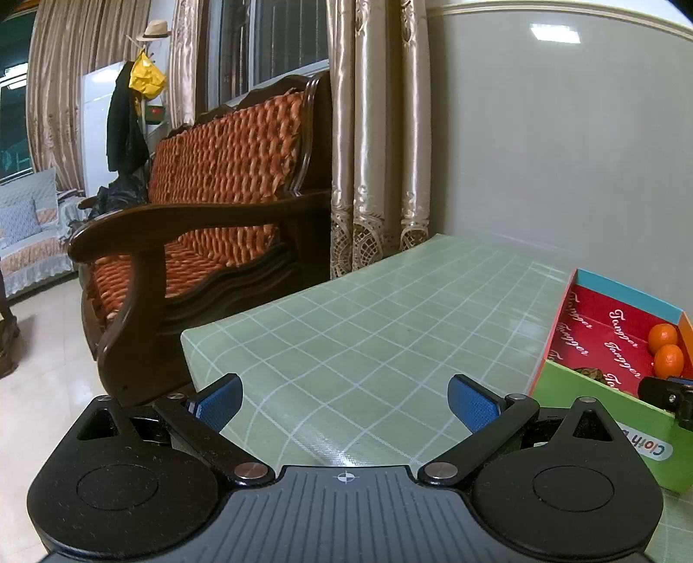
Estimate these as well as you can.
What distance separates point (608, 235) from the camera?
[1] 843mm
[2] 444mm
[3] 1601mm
2
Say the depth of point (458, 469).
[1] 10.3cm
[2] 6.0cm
2
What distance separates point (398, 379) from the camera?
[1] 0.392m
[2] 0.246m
2
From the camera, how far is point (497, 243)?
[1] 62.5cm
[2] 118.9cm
1
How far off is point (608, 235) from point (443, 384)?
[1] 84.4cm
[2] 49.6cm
2
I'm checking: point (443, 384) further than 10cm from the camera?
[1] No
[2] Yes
2
